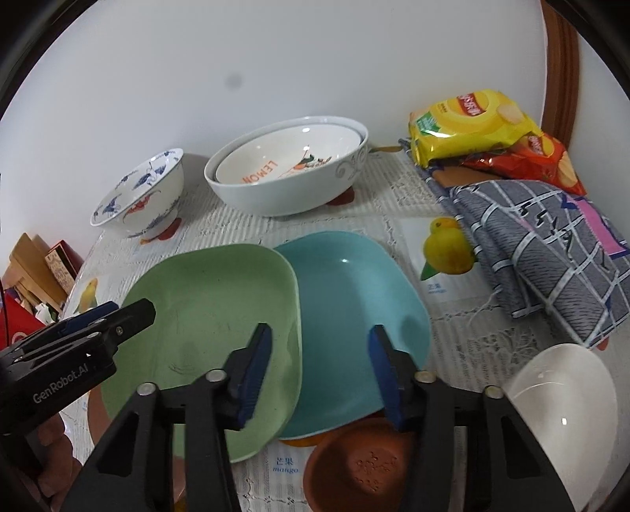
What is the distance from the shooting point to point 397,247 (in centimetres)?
21.3

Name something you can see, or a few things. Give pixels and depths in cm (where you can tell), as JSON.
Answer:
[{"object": "small brown bowl", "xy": [362, 465], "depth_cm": 10.5}, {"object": "folded checked cloth", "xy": [543, 244]}, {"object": "teal plate", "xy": [354, 292], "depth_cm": 18.4}, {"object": "blue-and-white bowl", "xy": [141, 197], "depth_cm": 22.1}, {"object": "white bowl", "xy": [562, 418]}, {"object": "green plate", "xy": [204, 315], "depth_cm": 16.1}]

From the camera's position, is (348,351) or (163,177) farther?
(163,177)

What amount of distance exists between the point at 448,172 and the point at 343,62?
21.7 centimetres

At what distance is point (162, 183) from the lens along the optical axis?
0.793ft

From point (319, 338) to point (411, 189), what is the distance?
0.684ft

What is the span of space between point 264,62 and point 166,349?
0.369 meters

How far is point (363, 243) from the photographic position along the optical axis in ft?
0.617

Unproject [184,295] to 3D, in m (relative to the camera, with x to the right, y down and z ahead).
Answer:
(-0.107, 0.021, 0.170)

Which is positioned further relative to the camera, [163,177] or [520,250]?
[163,177]

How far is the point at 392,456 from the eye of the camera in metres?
0.107

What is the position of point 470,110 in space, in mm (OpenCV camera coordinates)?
(194, -203, 218)

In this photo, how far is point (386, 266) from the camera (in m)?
0.173

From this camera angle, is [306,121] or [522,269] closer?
[522,269]

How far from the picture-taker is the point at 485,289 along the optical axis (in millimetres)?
172

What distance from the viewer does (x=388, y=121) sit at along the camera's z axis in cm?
32.8

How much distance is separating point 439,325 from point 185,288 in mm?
197

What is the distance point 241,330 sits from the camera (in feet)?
0.497
